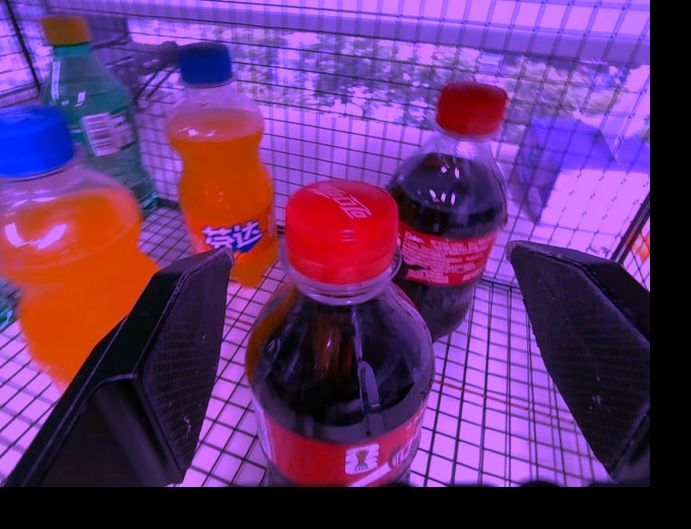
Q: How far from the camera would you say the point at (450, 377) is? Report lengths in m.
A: The point at (450, 377) is at a depth of 0.267 meters.
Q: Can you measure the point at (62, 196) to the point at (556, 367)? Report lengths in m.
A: The distance from the point at (62, 196) to the point at (556, 367) is 0.162 meters.
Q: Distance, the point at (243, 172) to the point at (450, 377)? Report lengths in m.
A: From the point at (243, 172) to the point at (450, 377) it is 0.194 meters.
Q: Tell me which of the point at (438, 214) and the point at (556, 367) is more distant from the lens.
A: Of the point at (438, 214) and the point at (556, 367), the one farther from the camera is the point at (438, 214).
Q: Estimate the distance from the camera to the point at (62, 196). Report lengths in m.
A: Along the camera's viewing axis, the point at (62, 196) is 0.145 meters out.
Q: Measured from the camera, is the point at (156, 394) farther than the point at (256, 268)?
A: nope
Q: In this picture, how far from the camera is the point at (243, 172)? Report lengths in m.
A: In camera coordinates, the point at (243, 172) has a depth of 0.264 meters.
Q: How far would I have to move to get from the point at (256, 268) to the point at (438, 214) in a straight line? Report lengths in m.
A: The vector from the point at (256, 268) to the point at (438, 214) has a length of 0.155 meters.
